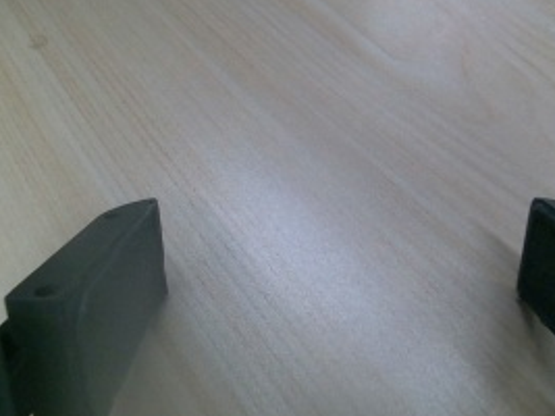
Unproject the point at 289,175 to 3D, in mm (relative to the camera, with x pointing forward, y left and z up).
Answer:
(118, -3, 8)

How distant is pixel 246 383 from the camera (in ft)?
0.315

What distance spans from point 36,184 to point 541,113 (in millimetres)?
139

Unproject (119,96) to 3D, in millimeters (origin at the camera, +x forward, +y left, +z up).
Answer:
(133, 46, 32)

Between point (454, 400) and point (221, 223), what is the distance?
65 millimetres

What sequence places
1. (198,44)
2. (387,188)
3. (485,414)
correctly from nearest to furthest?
(485,414)
(387,188)
(198,44)

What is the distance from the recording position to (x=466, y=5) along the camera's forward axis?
5.66 inches

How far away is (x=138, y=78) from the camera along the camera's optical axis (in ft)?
0.447

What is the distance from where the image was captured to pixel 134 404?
96 millimetres

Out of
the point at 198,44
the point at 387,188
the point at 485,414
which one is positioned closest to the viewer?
the point at 485,414

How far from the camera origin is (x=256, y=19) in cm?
14.5

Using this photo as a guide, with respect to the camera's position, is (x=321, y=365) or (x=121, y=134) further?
(x=121, y=134)

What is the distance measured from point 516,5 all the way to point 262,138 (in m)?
0.098

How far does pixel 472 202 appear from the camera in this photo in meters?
0.112

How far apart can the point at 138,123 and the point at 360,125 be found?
2.45 inches

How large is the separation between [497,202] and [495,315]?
0.095 ft

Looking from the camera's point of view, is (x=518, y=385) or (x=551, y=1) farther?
(x=551, y=1)

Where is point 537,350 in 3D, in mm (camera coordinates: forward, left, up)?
(95, -56, -31)

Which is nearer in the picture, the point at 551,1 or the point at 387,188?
the point at 387,188

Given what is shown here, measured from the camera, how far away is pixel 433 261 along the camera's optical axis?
105mm

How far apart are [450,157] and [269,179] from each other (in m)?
0.049

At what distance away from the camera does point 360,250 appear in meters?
0.108

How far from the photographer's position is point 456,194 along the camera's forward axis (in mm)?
113
